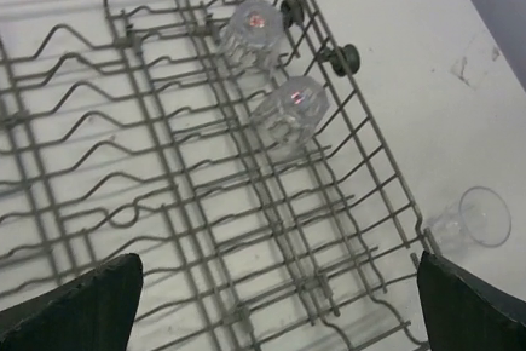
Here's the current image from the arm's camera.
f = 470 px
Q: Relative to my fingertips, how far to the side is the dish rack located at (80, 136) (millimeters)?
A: 190 mm to the left.
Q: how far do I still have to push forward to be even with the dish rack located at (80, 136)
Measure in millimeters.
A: 254 mm.
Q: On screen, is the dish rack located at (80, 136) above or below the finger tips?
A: Above.
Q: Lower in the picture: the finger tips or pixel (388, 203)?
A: The finger tips.
